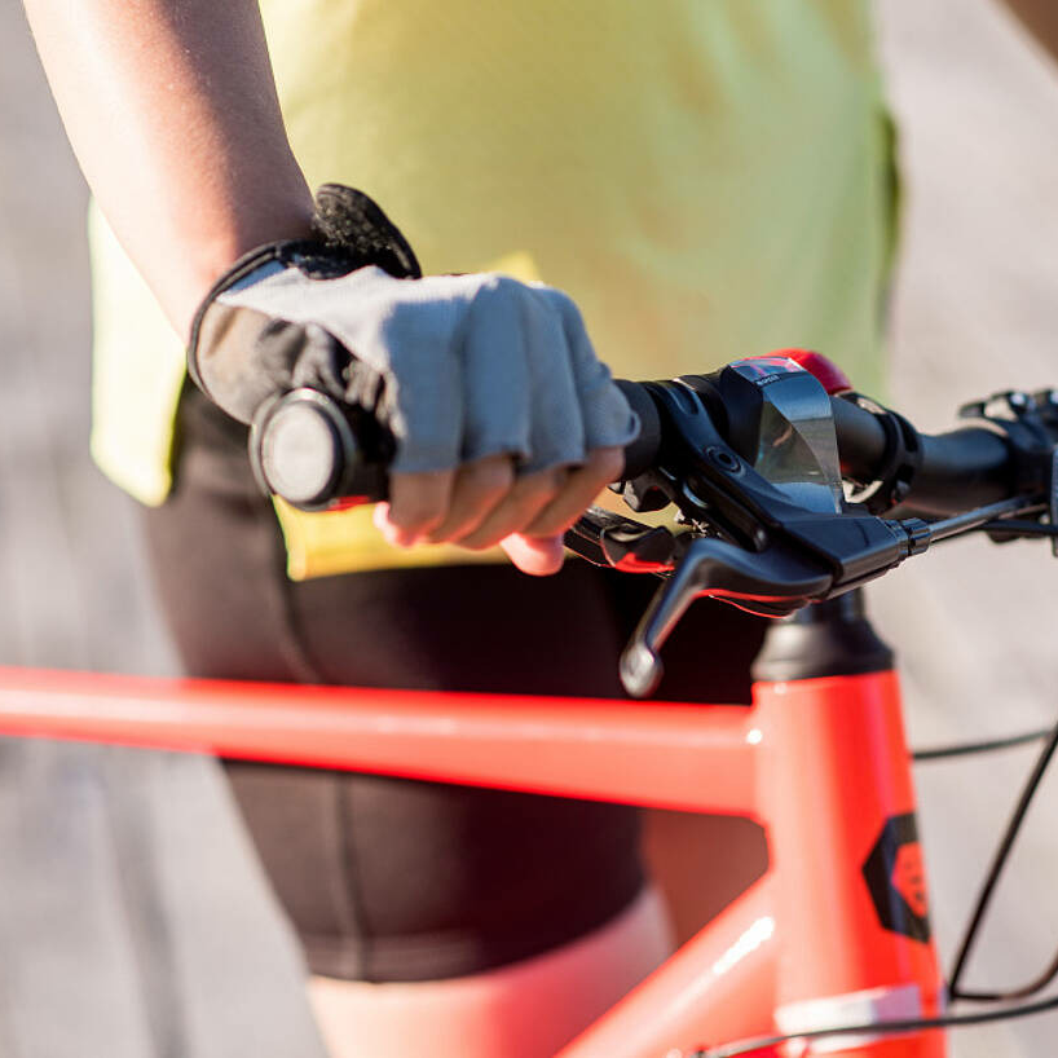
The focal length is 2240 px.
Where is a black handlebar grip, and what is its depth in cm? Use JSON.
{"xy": [364, 449], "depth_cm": 58.6}
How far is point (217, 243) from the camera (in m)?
0.639
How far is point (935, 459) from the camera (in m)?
0.743
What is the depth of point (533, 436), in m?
0.604
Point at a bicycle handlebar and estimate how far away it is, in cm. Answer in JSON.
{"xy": [906, 477], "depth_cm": 73.0}
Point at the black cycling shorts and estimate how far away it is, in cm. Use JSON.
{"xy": [415, 636], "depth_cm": 93.1}
